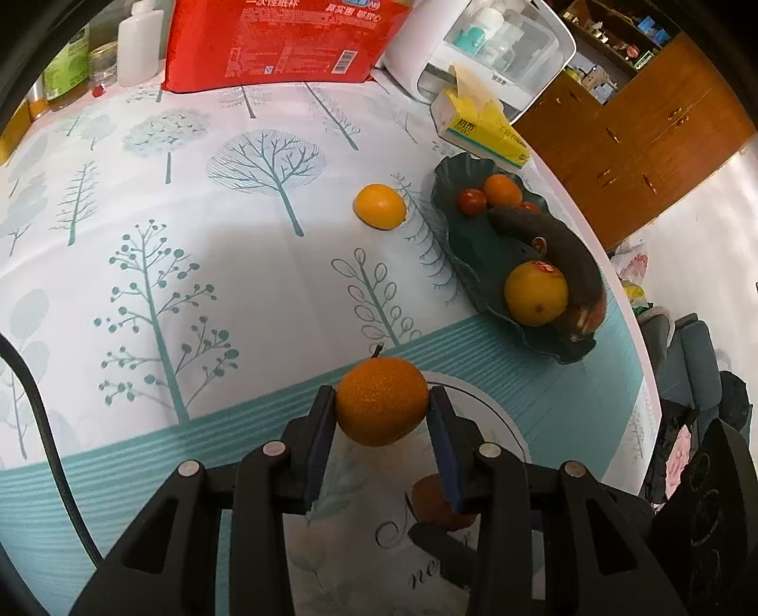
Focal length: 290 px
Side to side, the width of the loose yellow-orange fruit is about thirty-eight millimetres.
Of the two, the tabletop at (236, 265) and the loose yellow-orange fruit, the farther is the loose yellow-orange fruit.
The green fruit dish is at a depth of two hundred seven millimetres.
